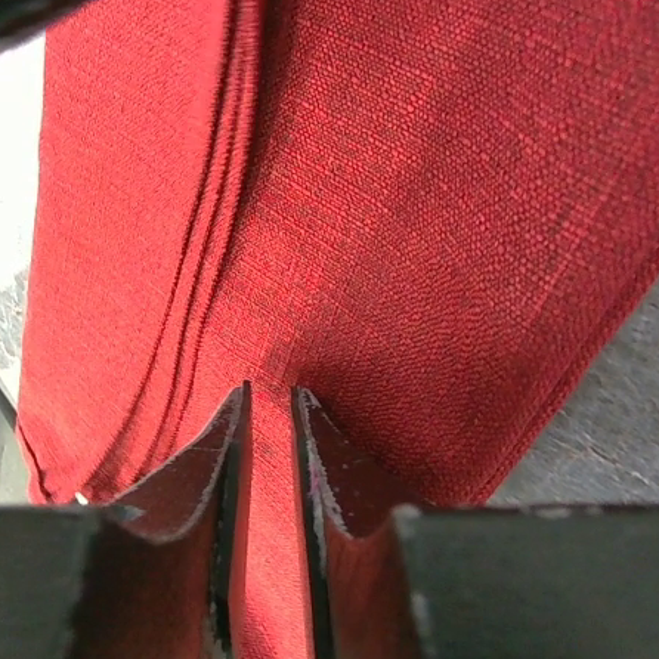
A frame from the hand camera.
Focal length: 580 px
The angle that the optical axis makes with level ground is 48°.
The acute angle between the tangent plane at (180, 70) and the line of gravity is 87°.
